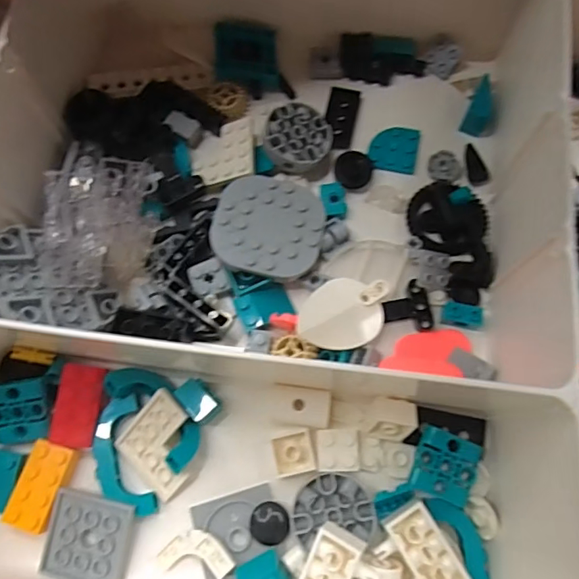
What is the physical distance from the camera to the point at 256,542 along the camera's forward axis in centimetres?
18.8

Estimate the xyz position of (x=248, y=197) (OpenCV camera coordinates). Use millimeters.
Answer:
(-18, -41, 221)

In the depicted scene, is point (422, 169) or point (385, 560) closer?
point (385, 560)

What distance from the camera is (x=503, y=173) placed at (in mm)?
230

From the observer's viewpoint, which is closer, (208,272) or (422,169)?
(208,272)

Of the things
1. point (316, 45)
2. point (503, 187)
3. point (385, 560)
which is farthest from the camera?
point (316, 45)

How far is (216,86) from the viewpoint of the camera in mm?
249

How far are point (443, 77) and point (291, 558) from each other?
0.236 meters

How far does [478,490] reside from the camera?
7.51 inches

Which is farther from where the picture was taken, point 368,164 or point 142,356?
point 368,164

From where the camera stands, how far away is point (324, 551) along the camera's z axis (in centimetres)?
17.1

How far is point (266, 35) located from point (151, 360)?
175 millimetres

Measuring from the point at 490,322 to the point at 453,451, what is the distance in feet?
0.192

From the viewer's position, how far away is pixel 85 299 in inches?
7.92

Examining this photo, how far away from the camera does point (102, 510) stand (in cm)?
18.8

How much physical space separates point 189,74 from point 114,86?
3.8 cm

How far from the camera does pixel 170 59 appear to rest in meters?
0.253

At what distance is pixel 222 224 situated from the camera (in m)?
0.215

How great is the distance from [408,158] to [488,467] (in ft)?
0.466

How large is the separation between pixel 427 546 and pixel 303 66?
0.229 m

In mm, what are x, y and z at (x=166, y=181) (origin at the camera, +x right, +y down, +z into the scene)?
(-56, -49, 225)

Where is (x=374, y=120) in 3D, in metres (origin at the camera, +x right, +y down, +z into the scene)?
(0.043, -0.086, 0.250)

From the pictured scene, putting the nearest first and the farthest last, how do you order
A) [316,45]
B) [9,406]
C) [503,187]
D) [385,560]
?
[385,560] < [9,406] < [503,187] < [316,45]
